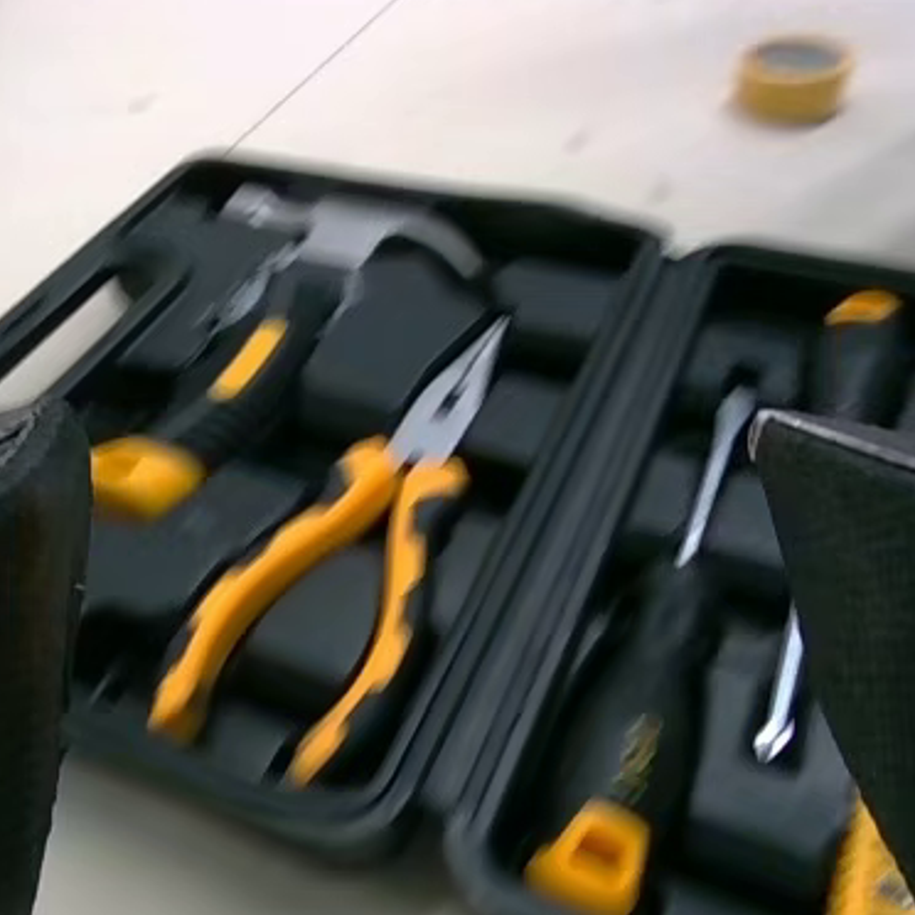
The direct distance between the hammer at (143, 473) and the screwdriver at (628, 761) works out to 5.4 inches.
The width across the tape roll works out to 1.6 inches.
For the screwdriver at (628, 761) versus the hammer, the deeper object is the hammer.
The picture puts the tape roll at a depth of 14.9 inches.
